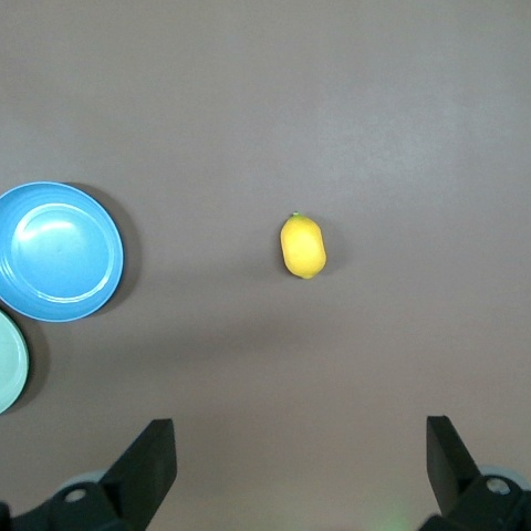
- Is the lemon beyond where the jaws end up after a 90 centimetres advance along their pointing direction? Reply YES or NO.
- NO
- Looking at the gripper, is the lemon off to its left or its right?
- Looks like left.
